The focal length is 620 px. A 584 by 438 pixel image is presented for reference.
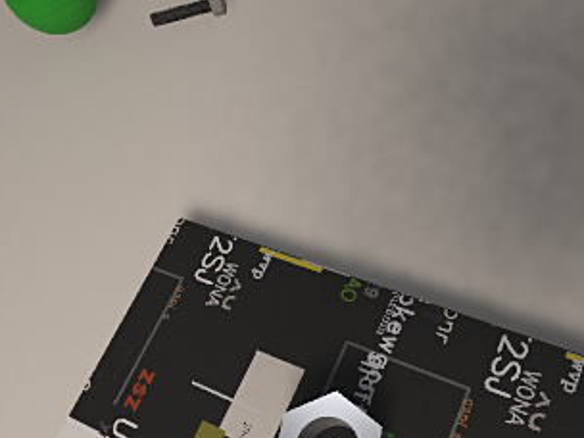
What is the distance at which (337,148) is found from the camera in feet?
1.062

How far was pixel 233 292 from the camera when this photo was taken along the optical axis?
0.934 feet

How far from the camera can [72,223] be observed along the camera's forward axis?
34.7 centimetres

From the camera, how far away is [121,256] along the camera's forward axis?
327 mm

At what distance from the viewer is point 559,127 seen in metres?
0.295

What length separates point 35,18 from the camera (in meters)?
0.388

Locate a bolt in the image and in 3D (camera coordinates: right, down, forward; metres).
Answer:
[193,10], at (-0.058, -0.123, 0.390)

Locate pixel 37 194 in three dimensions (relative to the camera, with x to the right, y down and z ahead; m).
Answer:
(-0.144, -0.012, 0.363)

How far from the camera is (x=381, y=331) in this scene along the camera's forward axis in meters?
0.257

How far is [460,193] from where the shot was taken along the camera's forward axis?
29.3 cm
